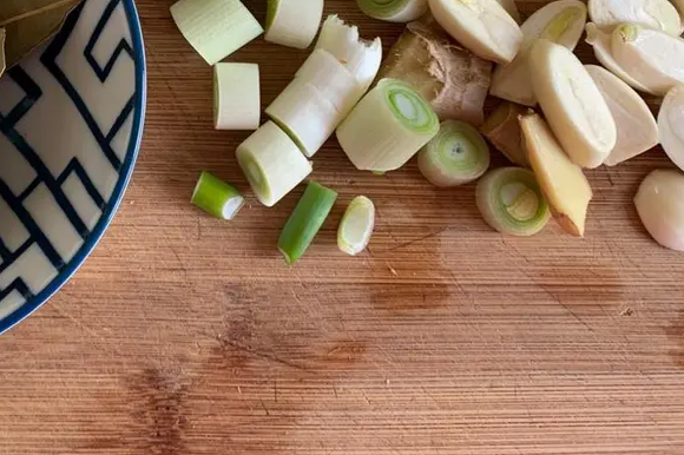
Is the ginger piece at (440, 73) less than 200 mm out from the lens?
No.
Work out how far the surface at (461, 321) is from the camera's viewpoint. Tell me briefly.
The surface at (461, 321) has a depth from the camera of 307 mm.
Range to the peeled garlic clove at (571, 104)? Tell me briefly.
From the viewpoint of this photo, the peeled garlic clove at (571, 104) is 298 mm away.
Let me know the depth of the surface at (584, 271). Tell me briefly.
The depth of the surface at (584, 271) is 309 mm.
